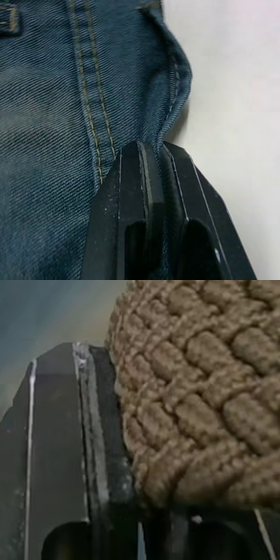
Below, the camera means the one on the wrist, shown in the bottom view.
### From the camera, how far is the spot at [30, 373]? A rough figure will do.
Looks like 8cm.

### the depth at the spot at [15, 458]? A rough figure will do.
The spot at [15, 458] sits about 7cm away.

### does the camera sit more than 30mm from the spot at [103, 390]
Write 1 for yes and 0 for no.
1

